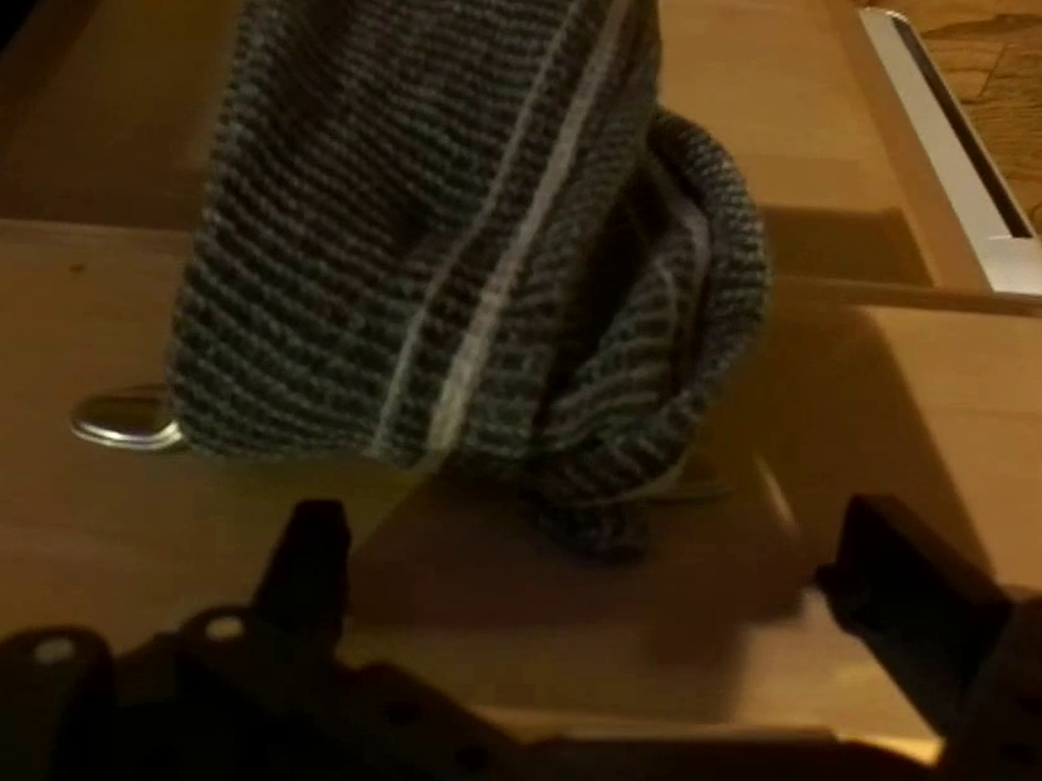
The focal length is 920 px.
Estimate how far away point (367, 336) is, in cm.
15.3
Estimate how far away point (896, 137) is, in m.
0.350
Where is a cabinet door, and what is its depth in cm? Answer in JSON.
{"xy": [779, 101], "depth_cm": 36.5}
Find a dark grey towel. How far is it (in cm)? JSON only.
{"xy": [427, 253], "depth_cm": 16.1}
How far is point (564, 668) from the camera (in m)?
0.153
